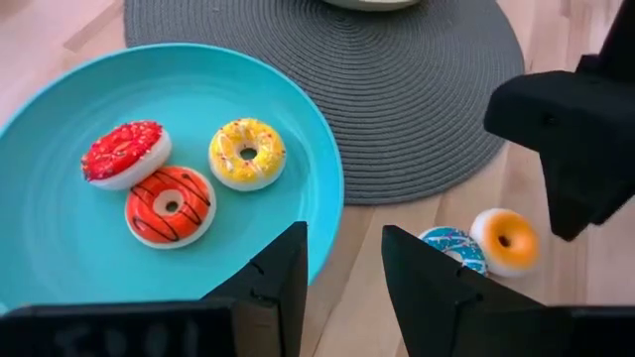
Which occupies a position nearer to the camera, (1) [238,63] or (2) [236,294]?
(2) [236,294]

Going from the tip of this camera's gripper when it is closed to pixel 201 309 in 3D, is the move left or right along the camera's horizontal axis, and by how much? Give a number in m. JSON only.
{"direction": "left", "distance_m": 0.023}

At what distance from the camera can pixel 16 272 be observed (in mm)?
159

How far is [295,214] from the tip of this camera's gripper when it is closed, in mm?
102

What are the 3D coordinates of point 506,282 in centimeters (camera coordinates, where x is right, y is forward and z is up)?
(13.2, 22.6, -7.1)

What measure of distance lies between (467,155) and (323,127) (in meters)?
0.13

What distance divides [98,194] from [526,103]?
23.0cm

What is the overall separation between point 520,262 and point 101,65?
11.78 inches

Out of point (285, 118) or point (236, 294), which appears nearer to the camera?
point (236, 294)

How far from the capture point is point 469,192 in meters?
0.25

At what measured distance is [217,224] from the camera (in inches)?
7.77

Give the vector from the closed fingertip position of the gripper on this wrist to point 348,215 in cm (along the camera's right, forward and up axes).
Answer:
(1.0, 11.4, -0.4)

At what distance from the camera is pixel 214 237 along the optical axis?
0.19m

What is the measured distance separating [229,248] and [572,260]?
25.4cm

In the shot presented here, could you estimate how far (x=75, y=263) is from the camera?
0.17m

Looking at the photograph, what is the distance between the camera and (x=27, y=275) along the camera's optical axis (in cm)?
16.1

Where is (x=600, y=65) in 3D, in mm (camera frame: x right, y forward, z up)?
(142, 161, 59)

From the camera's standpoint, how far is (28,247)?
0.17 m

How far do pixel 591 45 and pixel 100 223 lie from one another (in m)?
0.50

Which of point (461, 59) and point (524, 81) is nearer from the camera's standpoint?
point (524, 81)

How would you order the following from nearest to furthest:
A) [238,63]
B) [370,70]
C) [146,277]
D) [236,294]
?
[236,294] < [146,277] < [238,63] < [370,70]

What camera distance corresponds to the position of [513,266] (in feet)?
0.69

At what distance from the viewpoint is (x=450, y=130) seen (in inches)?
10.58

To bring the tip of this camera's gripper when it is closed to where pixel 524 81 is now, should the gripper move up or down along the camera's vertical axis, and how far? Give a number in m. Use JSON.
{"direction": "up", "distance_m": 0.062}

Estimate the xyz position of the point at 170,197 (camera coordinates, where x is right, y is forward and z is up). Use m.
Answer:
(-0.085, 0.182, -0.009)

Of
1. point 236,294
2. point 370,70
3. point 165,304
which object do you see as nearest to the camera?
point 165,304

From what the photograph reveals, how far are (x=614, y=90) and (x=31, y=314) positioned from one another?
7.22 inches
